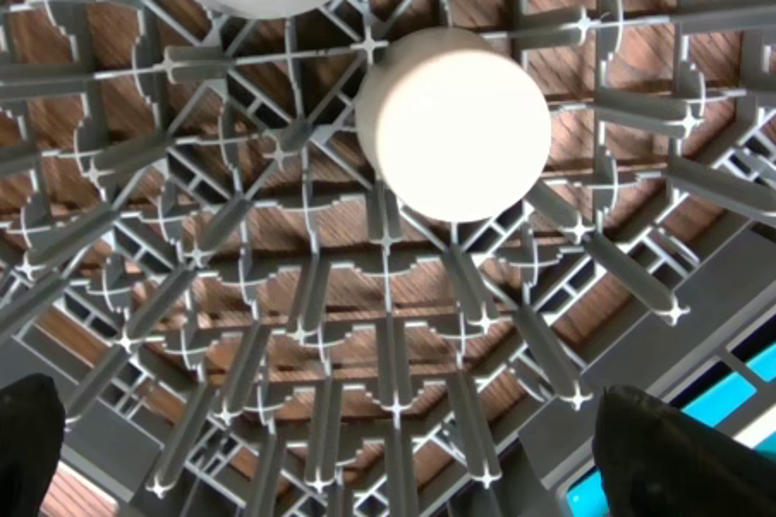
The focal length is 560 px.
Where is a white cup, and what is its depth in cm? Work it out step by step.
Position in the image: (454, 115)
Endpoints: (399, 194), (507, 56)
Span in pixels = √((507 − 399)² + (194 − 56)²) = 175 px
True span ≈ 5.5 cm
Distance = focal length × true span ÷ span in pixels = 560 × 5.5 ÷ 175 = 17.6 cm
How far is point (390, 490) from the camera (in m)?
0.28
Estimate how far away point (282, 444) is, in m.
0.33
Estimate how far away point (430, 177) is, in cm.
18.4
